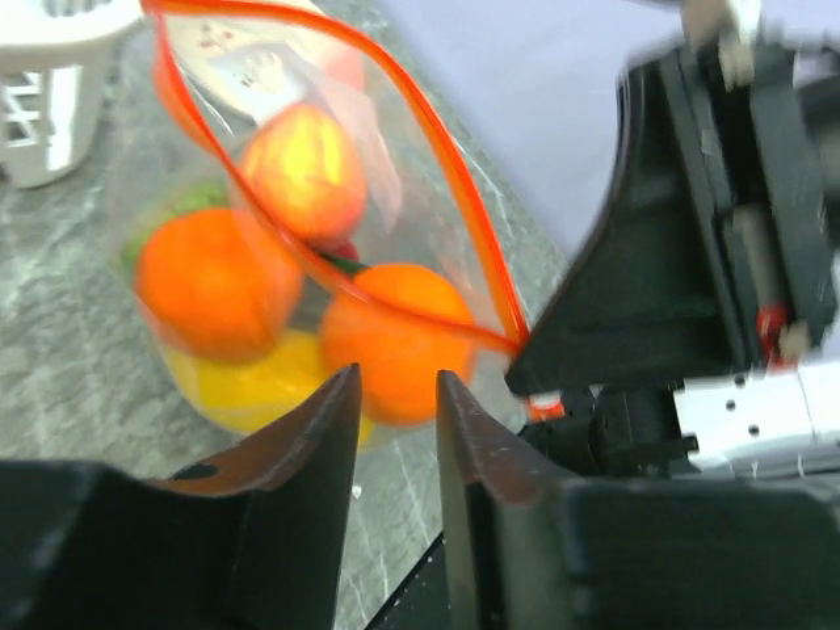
Input: Is the gripper currently to the right of the bag seen at (345, 250), so that it must move left? Write 1 for yes and 0 for no.
Output: 1
Input: Which way, and how far, should the hand shift sideways to be centered on the lemon seen at (246, 397) (cm)? Round it.
Output: left 7 centimetres
Input: How far in the gripper's pointing direction does the lemon seen at (246, 397) lie beyond the fingertips (cm)? Round it.
Output: 4 centimetres
